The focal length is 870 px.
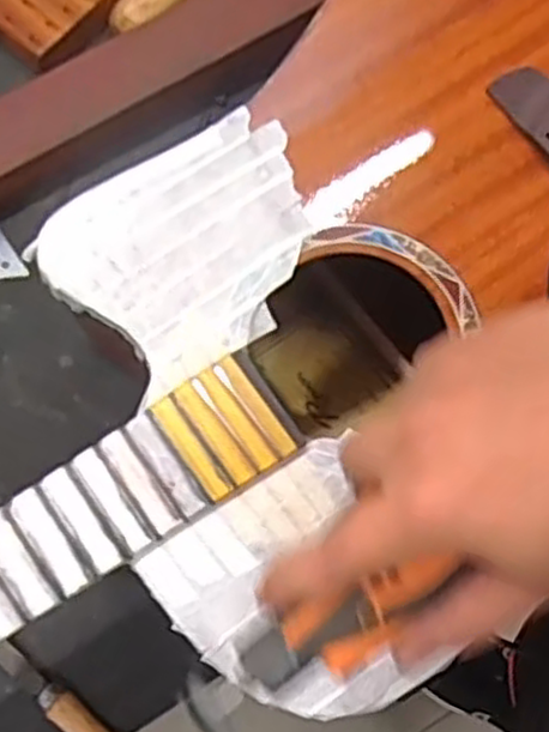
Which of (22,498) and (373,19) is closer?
(22,498)

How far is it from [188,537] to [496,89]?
28.1cm

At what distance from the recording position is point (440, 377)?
11.06 inches

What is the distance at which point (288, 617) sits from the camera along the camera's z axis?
0.982 feet

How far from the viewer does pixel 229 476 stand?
1.336 feet

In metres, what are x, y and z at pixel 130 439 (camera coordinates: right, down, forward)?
(-0.069, 0.035, 0.412)

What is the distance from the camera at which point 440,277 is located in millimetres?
444

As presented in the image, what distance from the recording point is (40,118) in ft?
1.91

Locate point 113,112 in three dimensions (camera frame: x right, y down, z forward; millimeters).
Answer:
(-105, -163, 593)

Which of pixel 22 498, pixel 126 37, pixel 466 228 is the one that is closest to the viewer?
pixel 22 498

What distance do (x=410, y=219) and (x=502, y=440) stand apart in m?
0.22

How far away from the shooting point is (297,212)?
0.46 meters

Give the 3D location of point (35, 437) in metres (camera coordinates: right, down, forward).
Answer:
(-0.148, 0.045, 0.537)

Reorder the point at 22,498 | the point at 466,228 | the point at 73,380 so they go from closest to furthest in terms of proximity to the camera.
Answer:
the point at 22,498
the point at 466,228
the point at 73,380

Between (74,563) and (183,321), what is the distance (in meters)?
0.13

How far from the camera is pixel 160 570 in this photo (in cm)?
39.7

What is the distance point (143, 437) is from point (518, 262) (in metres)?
0.20

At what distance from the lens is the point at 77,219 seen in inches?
18.12

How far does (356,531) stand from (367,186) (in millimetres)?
232

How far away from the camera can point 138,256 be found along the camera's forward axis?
45.1 centimetres

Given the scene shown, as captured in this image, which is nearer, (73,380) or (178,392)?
(178,392)

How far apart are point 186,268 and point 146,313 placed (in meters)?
0.03
